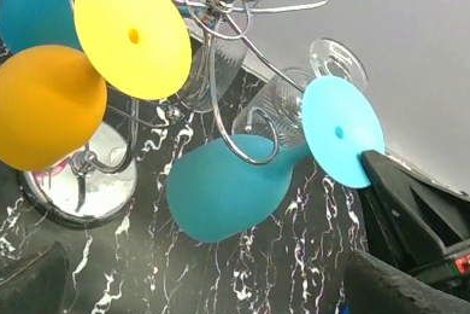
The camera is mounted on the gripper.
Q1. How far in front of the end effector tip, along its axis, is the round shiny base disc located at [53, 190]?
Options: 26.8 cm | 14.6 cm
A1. 26.8 cm

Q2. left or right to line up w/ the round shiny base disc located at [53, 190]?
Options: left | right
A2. left

